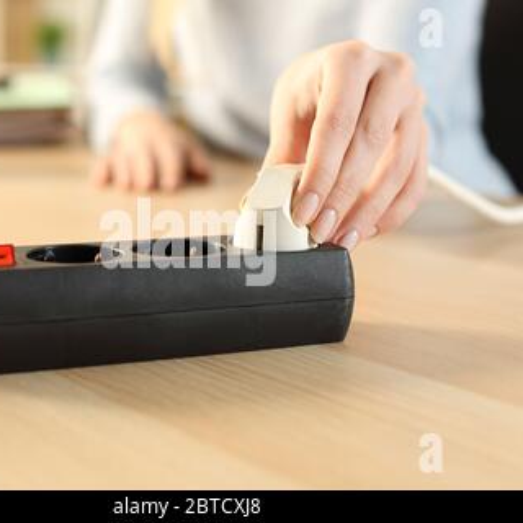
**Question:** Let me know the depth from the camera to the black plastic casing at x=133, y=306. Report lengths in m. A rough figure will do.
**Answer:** It's roughly 0.74 m from the lens.

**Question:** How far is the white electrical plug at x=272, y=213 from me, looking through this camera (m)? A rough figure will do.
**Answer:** 0.77 m or so.

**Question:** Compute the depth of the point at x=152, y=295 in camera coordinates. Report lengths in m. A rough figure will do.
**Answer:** That's 0.74 m.

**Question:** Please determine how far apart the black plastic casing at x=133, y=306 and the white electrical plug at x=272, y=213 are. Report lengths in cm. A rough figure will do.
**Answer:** Looks like 9 cm.

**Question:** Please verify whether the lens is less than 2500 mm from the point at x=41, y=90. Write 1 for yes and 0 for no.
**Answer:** 1

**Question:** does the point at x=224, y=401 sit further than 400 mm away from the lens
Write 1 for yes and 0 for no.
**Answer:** 1

